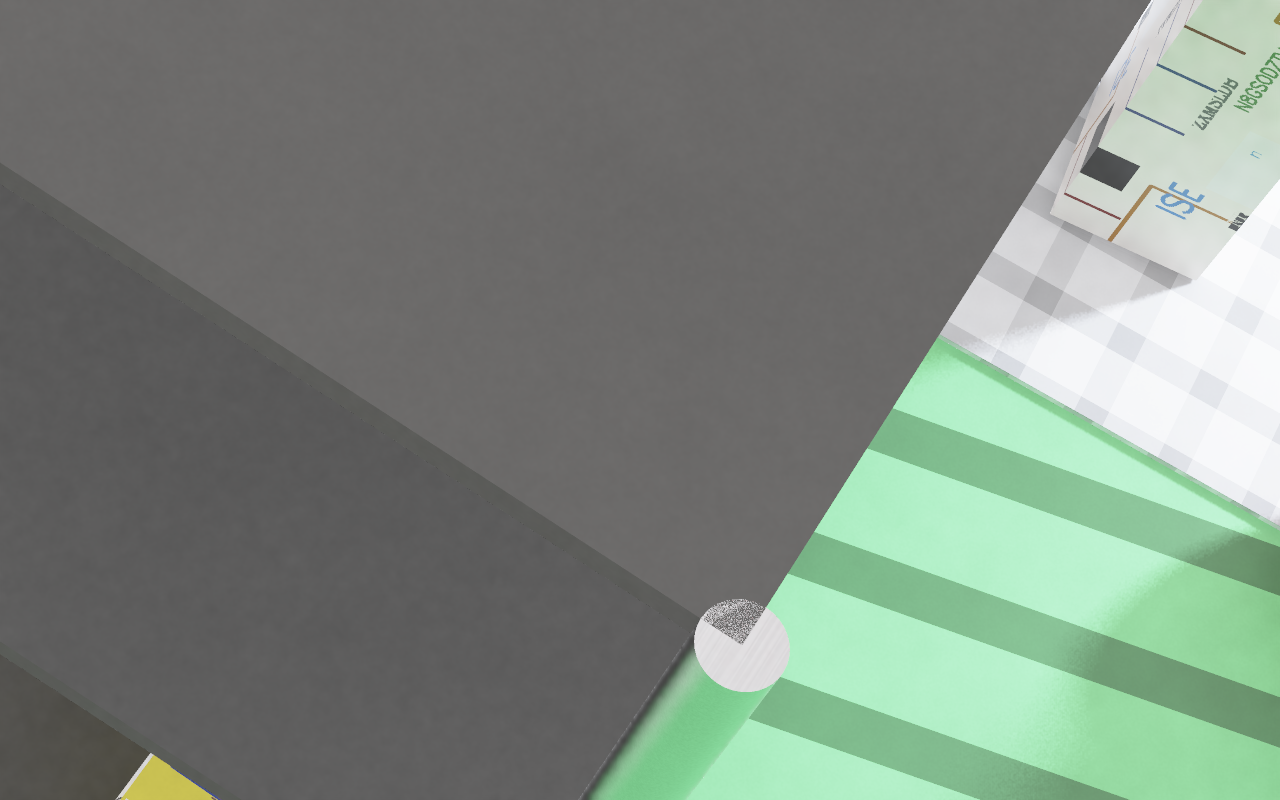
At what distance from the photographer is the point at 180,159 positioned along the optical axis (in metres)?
0.485

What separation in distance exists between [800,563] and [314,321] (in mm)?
531

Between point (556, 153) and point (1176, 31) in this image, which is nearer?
point (556, 153)

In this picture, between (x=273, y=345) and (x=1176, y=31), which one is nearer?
(x=273, y=345)

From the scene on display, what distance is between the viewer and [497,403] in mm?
482

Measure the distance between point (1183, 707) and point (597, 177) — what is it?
1.785 ft

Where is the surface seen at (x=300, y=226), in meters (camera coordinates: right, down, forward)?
(-0.042, -0.021, 0.485)

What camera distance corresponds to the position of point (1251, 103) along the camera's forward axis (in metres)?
0.977

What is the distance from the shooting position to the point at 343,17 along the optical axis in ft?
1.634

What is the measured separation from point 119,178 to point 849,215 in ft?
0.302

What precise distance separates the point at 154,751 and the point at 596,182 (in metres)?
0.165

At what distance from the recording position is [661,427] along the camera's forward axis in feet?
1.593

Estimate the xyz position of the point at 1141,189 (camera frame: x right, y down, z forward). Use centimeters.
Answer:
(13.0, -5.5, 102.9)

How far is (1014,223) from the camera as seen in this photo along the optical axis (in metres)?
1.053

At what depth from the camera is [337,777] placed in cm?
62.2

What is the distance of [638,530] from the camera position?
0.479m

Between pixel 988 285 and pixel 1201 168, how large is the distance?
6.8cm

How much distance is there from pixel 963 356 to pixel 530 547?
40.7 cm

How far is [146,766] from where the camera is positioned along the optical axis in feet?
2.421

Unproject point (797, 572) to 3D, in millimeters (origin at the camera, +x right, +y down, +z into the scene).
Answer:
(40, 44, 1002)

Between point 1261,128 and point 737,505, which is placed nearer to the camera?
point 737,505
